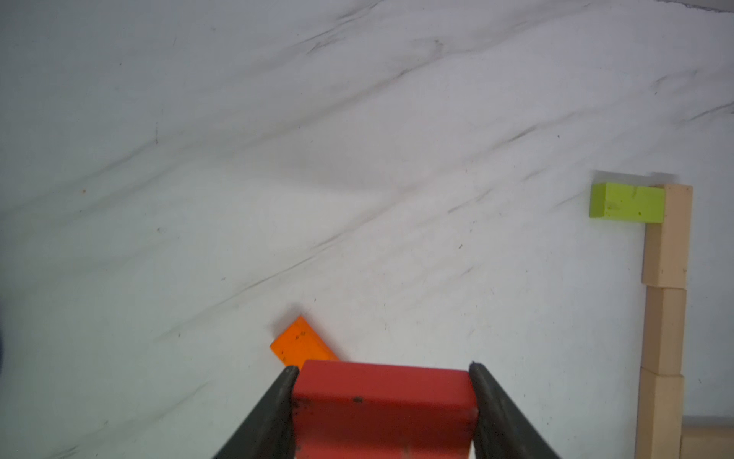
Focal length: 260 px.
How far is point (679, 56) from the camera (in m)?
0.25
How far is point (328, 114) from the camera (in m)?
0.21
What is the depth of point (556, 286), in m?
0.24
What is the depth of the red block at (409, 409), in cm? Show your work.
True size ≈ 5.5 cm
Opposite edges: (292, 409), (477, 409)
Apparent size = 477 − 292 = 185 px
Distance = focal length × true size ÷ apparent size = 260 × 5.5 ÷ 185 = 7.7 cm
